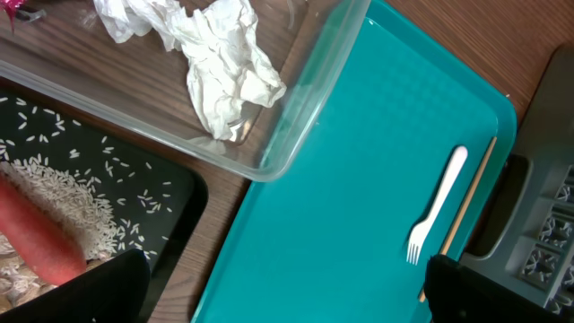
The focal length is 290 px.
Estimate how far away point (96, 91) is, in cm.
23.4
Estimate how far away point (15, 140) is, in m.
0.22
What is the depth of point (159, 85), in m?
0.25
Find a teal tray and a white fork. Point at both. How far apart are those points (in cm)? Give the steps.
Teal tray: pixel (311, 266), depth ≈ 33.1 cm
White fork: pixel (419, 233), depth ≈ 36.3 cm
Difference in the image plane ≈ 14.0 cm
Depth difference = 36.3 - 33.1 = 3.2 cm
Total distance = sqrt(difference in the image plane^2 + depth difference^2) = sqrt(14.0^2 + 3.2^2) = 14.4 cm
